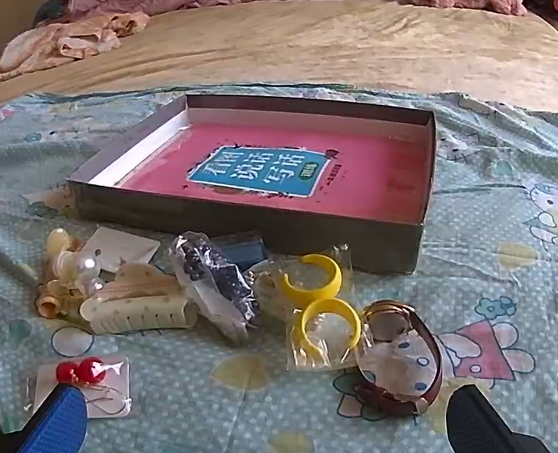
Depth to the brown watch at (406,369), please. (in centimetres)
24.7 cm.
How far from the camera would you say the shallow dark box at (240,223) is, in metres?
0.323 m.
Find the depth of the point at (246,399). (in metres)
0.240 m.
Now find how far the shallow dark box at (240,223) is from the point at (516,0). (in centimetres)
149.9 cm.
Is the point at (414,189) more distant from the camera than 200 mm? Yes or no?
Yes.
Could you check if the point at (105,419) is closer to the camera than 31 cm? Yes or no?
Yes.
